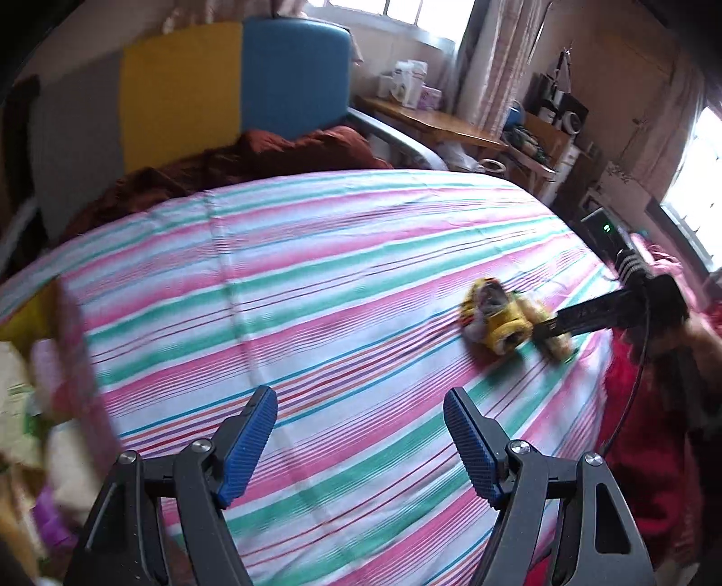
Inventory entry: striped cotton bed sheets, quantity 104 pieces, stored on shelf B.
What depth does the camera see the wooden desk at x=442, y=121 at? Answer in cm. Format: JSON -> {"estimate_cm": 90.2}
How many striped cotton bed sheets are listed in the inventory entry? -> 104 pieces
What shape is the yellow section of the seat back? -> It is roughly rectangular and stands upright.
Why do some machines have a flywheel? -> A flywheel stores rotational energy and helps keep the machine's speed steady.
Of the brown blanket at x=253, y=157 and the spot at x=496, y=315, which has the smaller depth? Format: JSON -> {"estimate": "spot at x=496, y=315"}
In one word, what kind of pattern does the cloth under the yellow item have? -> Striped
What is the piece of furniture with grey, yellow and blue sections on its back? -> A chair or sofa
